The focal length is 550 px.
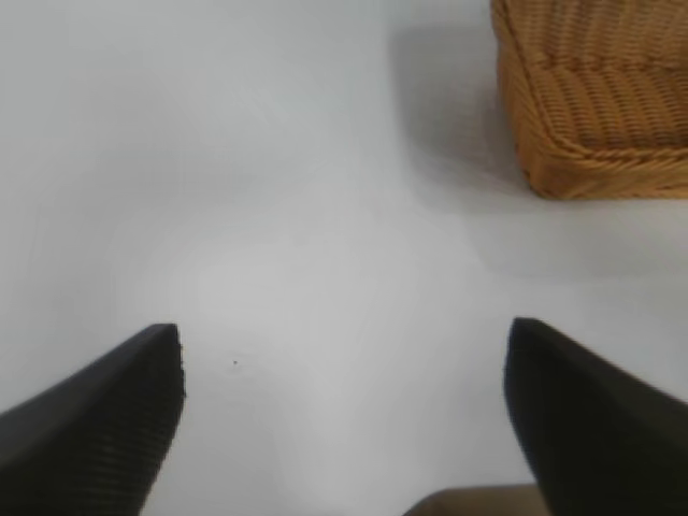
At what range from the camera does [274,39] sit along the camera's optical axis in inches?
19.70

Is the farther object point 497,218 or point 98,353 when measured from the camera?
point 497,218

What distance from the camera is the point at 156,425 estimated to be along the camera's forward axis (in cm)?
10.9

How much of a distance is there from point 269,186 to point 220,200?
0.124 feet

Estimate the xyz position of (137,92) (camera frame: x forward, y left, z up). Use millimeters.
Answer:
(460, 176, 124)

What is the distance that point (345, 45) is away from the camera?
1.649 ft

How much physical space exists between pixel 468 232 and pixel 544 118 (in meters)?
0.10

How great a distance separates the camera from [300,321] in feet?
1.23

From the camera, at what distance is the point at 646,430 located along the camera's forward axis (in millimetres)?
74

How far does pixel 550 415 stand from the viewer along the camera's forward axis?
10.3 centimetres

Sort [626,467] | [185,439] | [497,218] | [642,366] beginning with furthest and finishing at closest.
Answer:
[497,218] > [642,366] > [185,439] > [626,467]

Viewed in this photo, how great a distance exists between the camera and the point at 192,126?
0.45 m

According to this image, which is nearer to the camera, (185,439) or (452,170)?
(185,439)

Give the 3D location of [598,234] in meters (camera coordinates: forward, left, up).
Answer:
(0.423, -0.188, 0.007)

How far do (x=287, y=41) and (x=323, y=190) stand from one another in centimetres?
16.3

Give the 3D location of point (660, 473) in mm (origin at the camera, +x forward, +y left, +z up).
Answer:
(70, -38, -29)

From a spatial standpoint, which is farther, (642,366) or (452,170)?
(452,170)

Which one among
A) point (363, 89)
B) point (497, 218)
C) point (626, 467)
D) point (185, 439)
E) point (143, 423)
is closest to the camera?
point (626, 467)

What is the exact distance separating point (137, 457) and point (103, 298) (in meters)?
0.30

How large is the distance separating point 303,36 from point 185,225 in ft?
0.71

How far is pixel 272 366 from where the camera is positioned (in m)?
0.36

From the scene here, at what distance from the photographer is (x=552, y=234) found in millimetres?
421

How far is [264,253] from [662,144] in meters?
0.33
